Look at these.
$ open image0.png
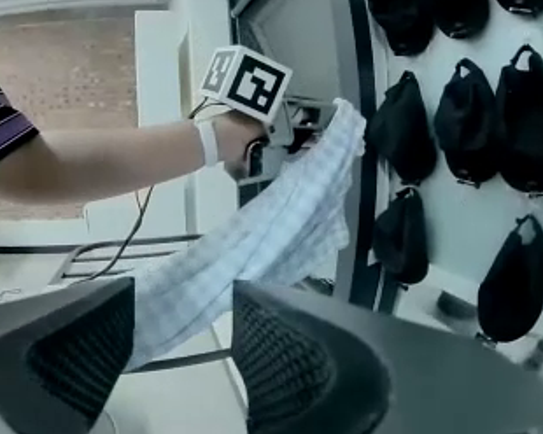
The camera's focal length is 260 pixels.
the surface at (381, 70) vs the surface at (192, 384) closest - The surface at (381, 70).
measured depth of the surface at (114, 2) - 5.6 feet.
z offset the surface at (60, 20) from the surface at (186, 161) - 4.1 feet.
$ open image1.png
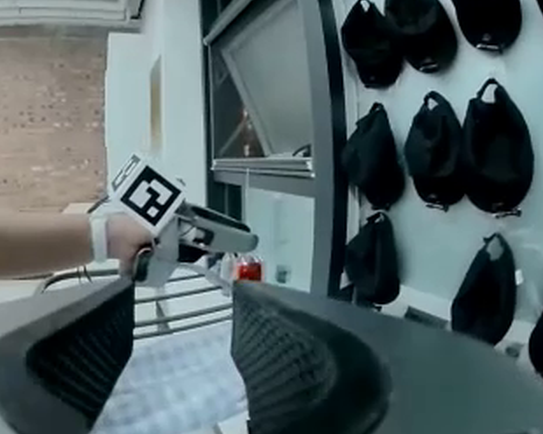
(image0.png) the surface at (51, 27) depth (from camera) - 5.0 feet.
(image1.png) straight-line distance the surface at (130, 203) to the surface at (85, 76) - 8.5 feet.
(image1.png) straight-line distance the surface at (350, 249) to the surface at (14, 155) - 8.9 feet.
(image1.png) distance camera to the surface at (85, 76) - 6.0 feet.
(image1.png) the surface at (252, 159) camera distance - 3.9 feet.
